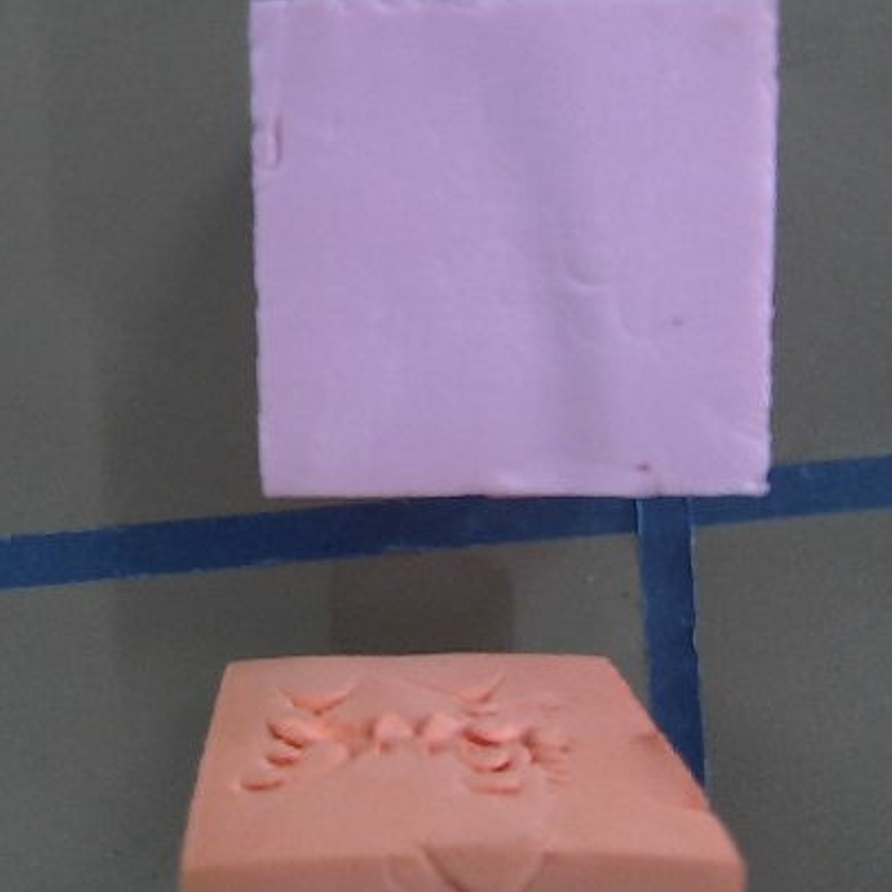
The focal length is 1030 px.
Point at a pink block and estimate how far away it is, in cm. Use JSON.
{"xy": [519, 188], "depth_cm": 12.1}
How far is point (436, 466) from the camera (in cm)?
12.3
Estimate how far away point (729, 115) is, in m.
0.120
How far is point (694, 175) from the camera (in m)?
0.121
